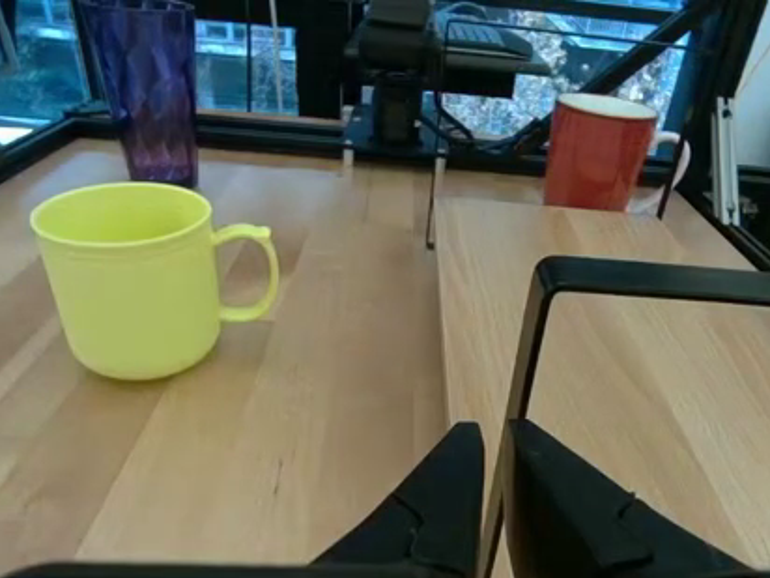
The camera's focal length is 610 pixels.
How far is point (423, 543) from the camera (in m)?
0.062
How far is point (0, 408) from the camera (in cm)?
31.7
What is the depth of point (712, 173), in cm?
73.5
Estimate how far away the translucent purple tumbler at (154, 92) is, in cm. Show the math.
True span ~ 7.9 cm
Opposite edges: (104, 94), (196, 91)
Span in the image = sqrt((196 - 104)**2 + (94 - 91)**2) = 92 px
Depth = focal length * true span / span in the image = 610 * 7.9 / 92 = 52.4 cm
